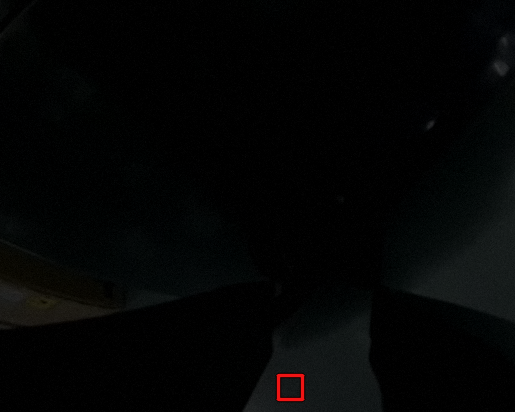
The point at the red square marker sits 62 cm from the camera.
